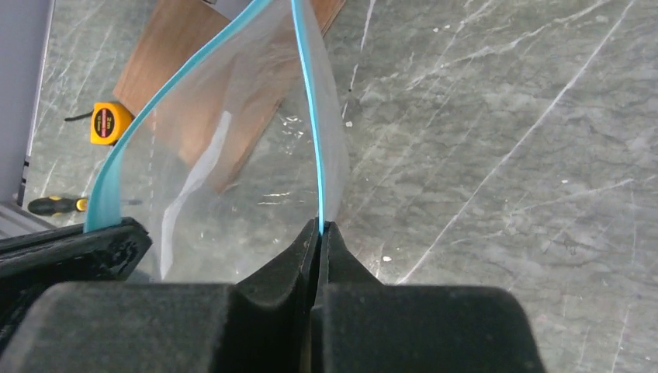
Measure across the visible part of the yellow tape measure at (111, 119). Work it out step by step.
Real size ≈ 5.5 cm
Opposite edges: (109, 144), (113, 103)
Size in pixels = sqrt((113 - 109)^2 + (144 - 103)^2) = 41 px
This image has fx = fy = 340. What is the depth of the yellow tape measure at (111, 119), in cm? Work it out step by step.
Depth = focal length * real size / size in pixels = 340 * 5.5 / 41 = 45.6 cm
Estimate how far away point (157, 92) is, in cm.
42.4
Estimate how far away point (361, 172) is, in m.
0.347
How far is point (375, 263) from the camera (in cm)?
34.3
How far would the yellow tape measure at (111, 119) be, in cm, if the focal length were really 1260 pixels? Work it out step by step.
Depth = focal length * real size / size in pixels = 1260 * 5.5 / 41 = 169.0 cm
